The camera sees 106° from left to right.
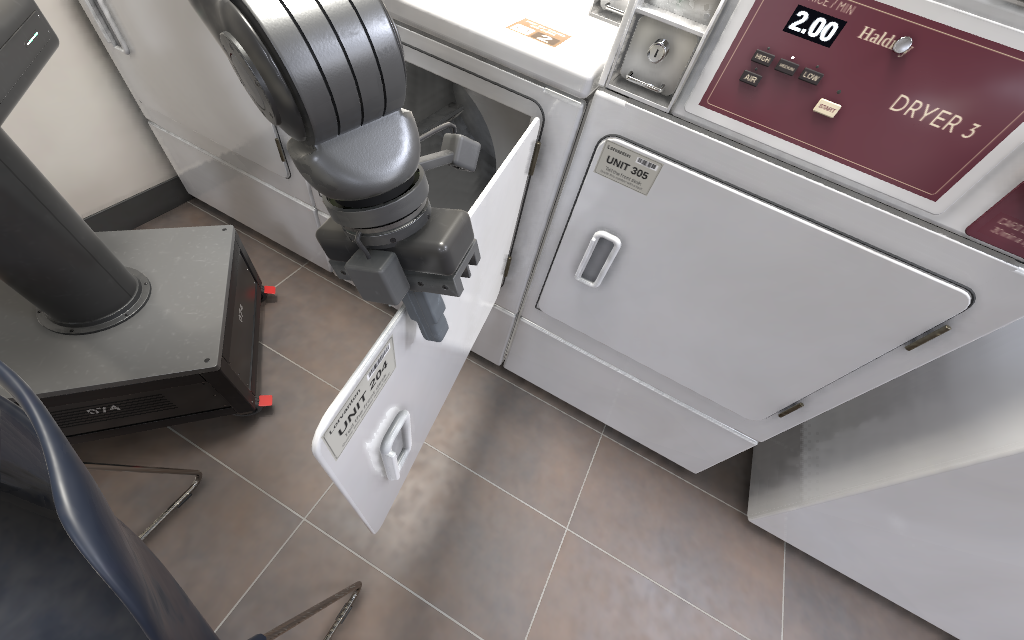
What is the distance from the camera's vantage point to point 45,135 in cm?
107.0

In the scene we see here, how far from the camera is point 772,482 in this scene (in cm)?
110.2

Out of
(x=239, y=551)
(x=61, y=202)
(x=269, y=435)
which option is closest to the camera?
(x=61, y=202)

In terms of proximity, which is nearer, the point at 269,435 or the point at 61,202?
the point at 61,202

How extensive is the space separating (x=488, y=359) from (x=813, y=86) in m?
1.00

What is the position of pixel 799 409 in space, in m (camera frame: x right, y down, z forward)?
(0.613, 0.191, 0.822)

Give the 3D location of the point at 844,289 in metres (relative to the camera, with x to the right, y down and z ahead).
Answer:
(0.524, -0.048, 0.608)

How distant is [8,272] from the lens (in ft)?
2.27

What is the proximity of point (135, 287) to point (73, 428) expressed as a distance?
1.119 ft

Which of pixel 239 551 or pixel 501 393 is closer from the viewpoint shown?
pixel 239 551

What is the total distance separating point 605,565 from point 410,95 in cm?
144.1

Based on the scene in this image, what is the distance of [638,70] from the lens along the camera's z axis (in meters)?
0.57

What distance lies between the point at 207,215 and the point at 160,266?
0.64 meters

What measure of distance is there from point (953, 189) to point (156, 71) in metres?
1.68

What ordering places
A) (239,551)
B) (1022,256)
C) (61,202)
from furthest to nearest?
1. (239,551)
2. (61,202)
3. (1022,256)

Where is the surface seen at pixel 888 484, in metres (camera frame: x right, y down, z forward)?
(0.766, 0.334, 0.784)

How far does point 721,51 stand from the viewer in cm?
50.4

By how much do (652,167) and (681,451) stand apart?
2.795ft

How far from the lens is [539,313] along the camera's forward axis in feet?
3.29

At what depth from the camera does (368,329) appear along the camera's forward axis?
1.30 meters

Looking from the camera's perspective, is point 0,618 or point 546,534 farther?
point 546,534

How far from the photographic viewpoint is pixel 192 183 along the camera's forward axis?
1390 mm

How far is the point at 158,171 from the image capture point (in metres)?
1.35
